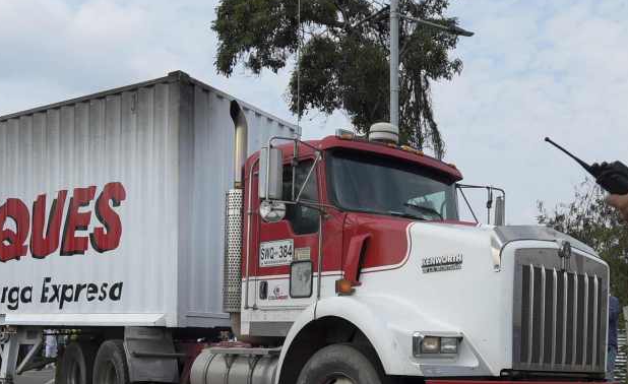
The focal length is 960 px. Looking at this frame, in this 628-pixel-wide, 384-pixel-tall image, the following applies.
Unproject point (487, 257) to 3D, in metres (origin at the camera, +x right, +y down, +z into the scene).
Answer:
(1.26, 0.48, 7.01)

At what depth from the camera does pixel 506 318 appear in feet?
22.6

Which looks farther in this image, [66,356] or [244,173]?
[66,356]

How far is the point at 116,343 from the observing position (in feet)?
34.9

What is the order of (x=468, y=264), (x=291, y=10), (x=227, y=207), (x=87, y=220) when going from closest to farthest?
1. (x=468, y=264)
2. (x=227, y=207)
3. (x=87, y=220)
4. (x=291, y=10)

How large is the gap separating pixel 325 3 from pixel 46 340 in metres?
11.4

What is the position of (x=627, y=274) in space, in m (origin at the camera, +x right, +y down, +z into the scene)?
(8.72, 2.31, 27.04)

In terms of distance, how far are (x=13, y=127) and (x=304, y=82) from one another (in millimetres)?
9717

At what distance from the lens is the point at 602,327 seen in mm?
7646

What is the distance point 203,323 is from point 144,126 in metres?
2.33

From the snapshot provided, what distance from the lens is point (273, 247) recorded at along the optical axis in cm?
861

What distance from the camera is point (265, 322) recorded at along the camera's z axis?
860 centimetres

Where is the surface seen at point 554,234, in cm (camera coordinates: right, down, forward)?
(186, 33, 751)

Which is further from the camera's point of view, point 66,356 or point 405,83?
point 405,83

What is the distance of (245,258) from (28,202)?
14.3 feet

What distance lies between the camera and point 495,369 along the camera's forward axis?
6.84 m

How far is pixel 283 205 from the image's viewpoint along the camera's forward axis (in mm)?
8378

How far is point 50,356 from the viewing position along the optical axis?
479 inches

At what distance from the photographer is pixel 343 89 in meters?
21.3

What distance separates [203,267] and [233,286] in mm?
1523

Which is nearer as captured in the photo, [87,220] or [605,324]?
[605,324]

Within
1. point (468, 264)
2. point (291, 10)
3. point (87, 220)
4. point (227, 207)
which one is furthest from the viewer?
point (291, 10)

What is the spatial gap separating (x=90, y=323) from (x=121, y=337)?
39cm
